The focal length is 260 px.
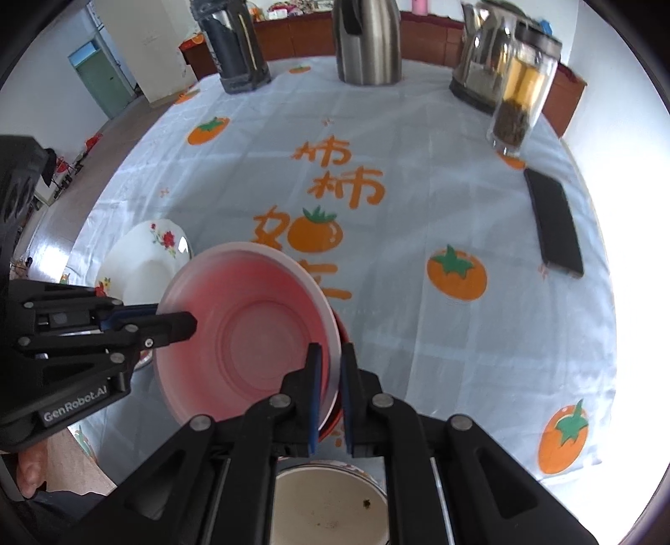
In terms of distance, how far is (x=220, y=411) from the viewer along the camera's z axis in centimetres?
14.4

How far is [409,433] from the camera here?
0.061 m

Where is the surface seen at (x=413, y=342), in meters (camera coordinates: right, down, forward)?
(0.073, 0.047, 0.209)

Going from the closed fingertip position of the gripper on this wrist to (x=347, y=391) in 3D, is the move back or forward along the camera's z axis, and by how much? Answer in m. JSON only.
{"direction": "back", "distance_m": 0.042}

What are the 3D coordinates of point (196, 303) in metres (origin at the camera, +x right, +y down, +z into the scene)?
(-0.084, 0.011, 0.149)

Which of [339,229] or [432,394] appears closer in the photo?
[432,394]

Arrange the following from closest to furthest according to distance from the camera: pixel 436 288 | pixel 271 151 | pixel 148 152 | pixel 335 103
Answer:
pixel 436 288 < pixel 271 151 < pixel 335 103 < pixel 148 152

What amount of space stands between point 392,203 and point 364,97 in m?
0.264

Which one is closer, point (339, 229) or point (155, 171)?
point (339, 229)

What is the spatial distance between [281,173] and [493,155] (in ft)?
0.996

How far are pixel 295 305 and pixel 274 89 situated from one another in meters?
0.511

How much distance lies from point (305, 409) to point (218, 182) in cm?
33.5

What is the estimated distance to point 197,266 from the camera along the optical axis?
5.29 inches

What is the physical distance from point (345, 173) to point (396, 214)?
84 mm

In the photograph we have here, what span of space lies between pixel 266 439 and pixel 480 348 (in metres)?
0.207

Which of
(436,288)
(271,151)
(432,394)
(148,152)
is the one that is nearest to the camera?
(432,394)

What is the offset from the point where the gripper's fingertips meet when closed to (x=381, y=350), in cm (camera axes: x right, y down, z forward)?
(4.4, 1.7, 8.0)

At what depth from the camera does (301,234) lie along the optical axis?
26.1 cm

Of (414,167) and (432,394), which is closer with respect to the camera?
(432,394)

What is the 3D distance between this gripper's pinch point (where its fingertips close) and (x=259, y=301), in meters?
0.065

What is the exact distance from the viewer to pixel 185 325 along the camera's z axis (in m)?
0.137

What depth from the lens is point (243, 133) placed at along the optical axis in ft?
1.169

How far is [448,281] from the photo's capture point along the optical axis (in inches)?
8.82

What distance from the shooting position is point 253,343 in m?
0.168

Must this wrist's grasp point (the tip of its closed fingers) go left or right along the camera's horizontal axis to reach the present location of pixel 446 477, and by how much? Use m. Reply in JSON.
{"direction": "right", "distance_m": 0.034}

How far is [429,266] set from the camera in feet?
0.760

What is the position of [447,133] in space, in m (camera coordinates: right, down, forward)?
(0.179, -0.228, 0.302)
